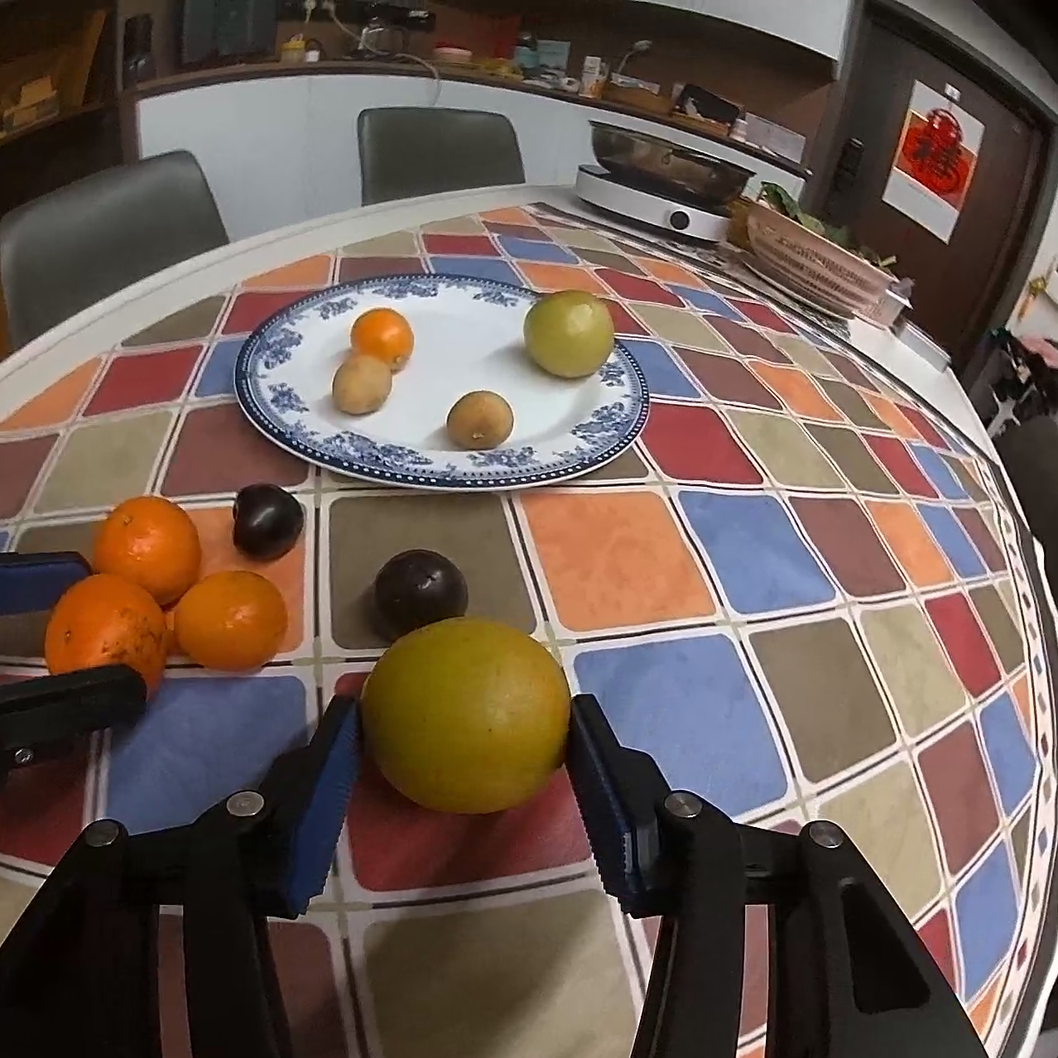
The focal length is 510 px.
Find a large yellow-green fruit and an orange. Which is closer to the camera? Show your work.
Large yellow-green fruit: at (466, 704), depth ≈ 9.9 cm
Orange: at (232, 622), depth ≈ 13.1 cm
Comparison: 9.9 < 13.1
Answer: large yellow-green fruit
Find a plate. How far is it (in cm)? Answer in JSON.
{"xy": [572, 427], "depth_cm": 22.5}
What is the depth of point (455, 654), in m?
0.11
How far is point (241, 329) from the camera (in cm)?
27.9
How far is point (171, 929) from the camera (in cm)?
9.7
